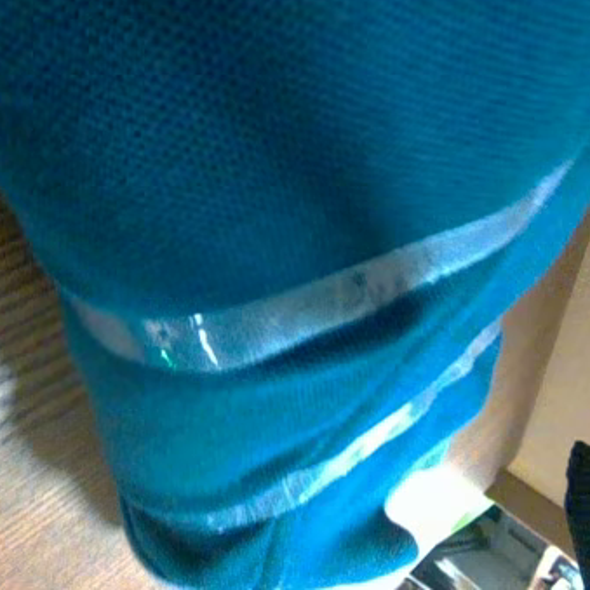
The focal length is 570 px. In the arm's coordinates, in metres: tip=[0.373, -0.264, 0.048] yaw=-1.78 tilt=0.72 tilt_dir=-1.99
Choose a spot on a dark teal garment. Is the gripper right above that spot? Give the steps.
Dark teal garment: at (242, 122)
Spot straight below the gripper: (218, 450)
Offset right in the picture ≈ 0.000 m
Offset up in the picture ≈ 0.060 m
Picture right, in the arm's axes = (cos(yaw), sin(yaw)) = (cos(-1.78), sin(-1.78)) = (-0.208, -0.978)
Picture up, in the arm's axes = (-sin(yaw), cos(yaw)) = (0.978, -0.208)
Move = offset right * picture right + offset up * picture up = 0.000 * (-0.208, -0.978) + 0.060 * (0.978, -0.208) = (0.059, -0.012) m
Target = tip + move = (0.373, -0.264) + (0.059, -0.012) = (0.432, -0.276) m
Length of the move = sqrt(0.059^2 + (-0.012)^2) = 0.060 m
Lined up (within 0.02 m)? 0.060 >= 0.02, so no
